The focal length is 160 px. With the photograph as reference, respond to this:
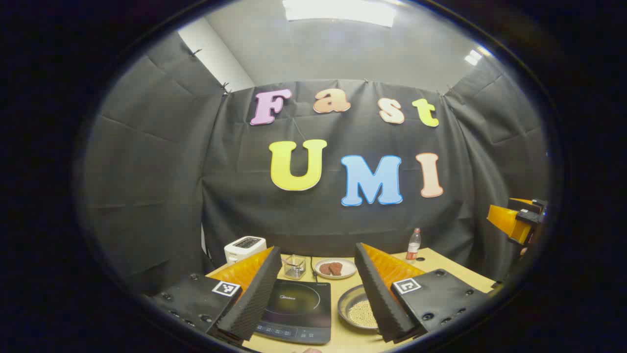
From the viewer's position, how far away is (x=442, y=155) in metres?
0.861

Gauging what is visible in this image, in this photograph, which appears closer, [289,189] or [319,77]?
[289,189]

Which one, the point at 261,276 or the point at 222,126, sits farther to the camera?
the point at 222,126

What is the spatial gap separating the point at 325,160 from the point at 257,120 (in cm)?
61.0

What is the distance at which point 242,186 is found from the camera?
930 mm

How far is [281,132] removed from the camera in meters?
0.989

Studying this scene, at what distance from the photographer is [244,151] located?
980 millimetres

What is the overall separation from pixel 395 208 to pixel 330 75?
2.668 m

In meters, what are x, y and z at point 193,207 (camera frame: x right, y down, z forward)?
(-0.776, 0.205, 0.784)

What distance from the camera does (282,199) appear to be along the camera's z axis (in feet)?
2.990

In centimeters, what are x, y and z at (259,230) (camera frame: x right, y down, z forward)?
(-33.5, 36.2, 89.3)

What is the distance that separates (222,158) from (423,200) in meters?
1.410

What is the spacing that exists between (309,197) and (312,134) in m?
0.457

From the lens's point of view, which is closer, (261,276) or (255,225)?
(261,276)

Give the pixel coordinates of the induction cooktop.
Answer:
[299, 308]

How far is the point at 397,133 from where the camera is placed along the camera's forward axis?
92.7 centimetres

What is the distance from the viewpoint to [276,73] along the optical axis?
2.205 m

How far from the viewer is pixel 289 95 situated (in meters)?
1.051
